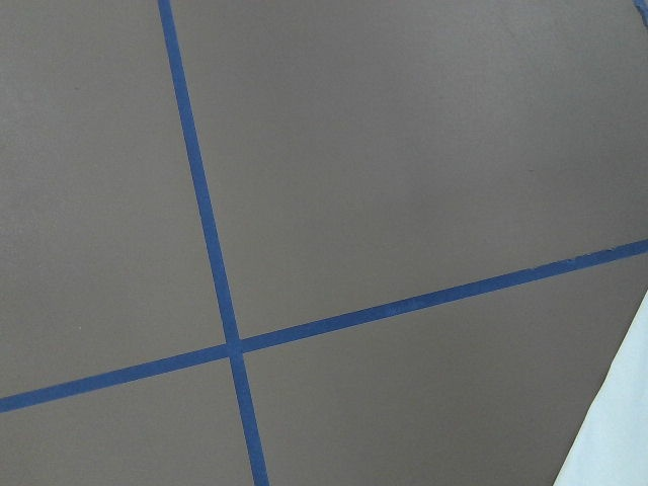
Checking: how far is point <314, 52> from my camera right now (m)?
0.392 m
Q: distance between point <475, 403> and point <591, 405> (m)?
0.086 m
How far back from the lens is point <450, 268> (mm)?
362 mm
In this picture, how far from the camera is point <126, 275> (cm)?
35.5 cm
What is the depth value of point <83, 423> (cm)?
33.5 cm
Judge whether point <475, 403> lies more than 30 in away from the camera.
No
